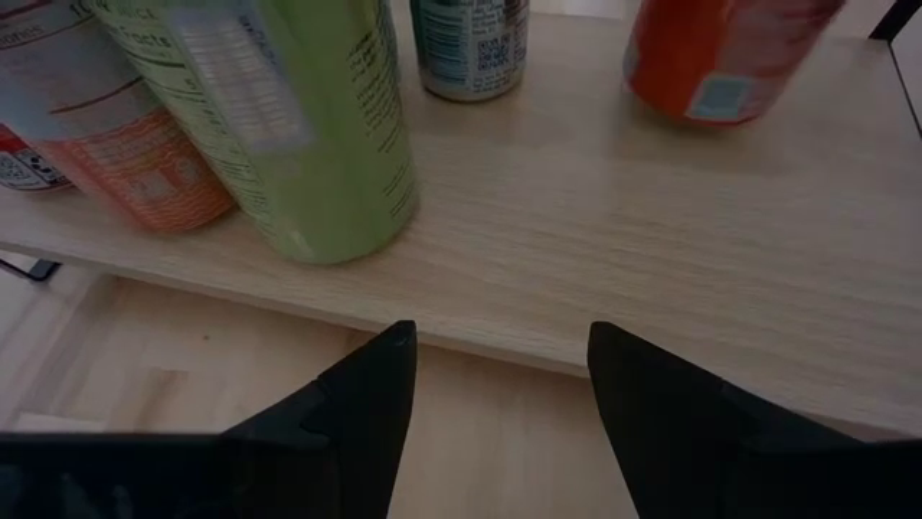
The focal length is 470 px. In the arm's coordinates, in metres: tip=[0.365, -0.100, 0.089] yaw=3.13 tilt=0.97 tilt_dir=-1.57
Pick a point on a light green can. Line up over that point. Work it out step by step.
Light green can: at (270, 71)
Where the gripper would land: (498, 441)
Error right in the image ≈ -0.055 m
Error up in the image ≈ 0.053 m
Image right, in the arm's axes = (cos(yaw), sin(yaw)) = (cos(3.13), sin(3.13)) = (-1.000, 0.012)
Image up, in the arm's axes = (-sin(yaw), cos(yaw)) = (-0.012, -1.000)
Move = error right × image right + error up × image up = -0.055 × (-1.000, 0.012) + 0.053 × (-0.012, -1.000) = (0.054, -0.054) m
New position = tip + move = (0.365, -0.100) + (0.054, -0.054) = (0.419, -0.154) m
Distance to move = √(0.054² + (-0.054)²) = 0.076 m
Lined up before moving (within 0.02 m)? 0.076 ≥ 0.02, so no
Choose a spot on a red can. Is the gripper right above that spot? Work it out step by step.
Red can: at (718, 51)
Where the gripper would land: (498, 441)
Error right in the image ≈ 0.087 m
Error up in the image ≈ 0.120 m
Image right, in the arm's axes = (cos(yaw), sin(yaw)) = (cos(3.13), sin(3.13)) = (-1.000, 0.012)
Image up, in the arm's axes = (-sin(yaw), cos(yaw)) = (-0.012, -1.000)
Move = error right × image right + error up × image up = 0.087 × (-1.000, 0.012) + 0.120 × (-0.012, -1.000) = (-0.088, -0.119) m
New position = tip + move = (0.365, -0.100) + (-0.088, -0.119) = (0.277, -0.219) m
Distance to move = √((-0.088)² + (-0.119)²) = 0.148 m
Lined up (within 0.02 m)? 0.148 ≥ 0.02, so no
